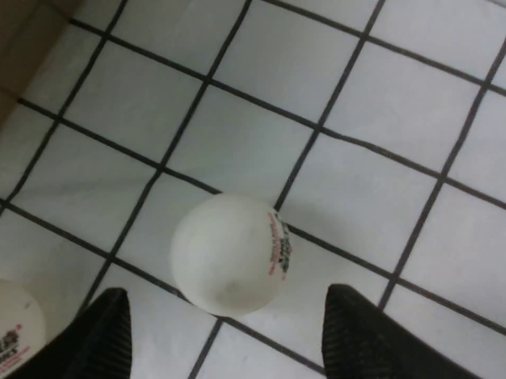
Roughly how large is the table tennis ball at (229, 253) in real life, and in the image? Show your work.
True size ≈ 3.8 cm
Edges: (219, 314), (239, 195)
Apparent size = √((239 − 219)² + (314 − 195)²) = 121 px
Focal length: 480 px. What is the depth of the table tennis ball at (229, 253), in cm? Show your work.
Distance = focal length × true size ÷ apparent size = 480 × 3.8 ÷ 121 = 15.1 cm
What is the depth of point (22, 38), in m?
0.17
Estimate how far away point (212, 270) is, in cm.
14.1
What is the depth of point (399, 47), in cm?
18.3
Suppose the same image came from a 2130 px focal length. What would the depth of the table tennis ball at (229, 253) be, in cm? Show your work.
Distance = focal length × true size ÷ apparent size = 2130 × 3.8 ÷ 121 = 66.9 cm
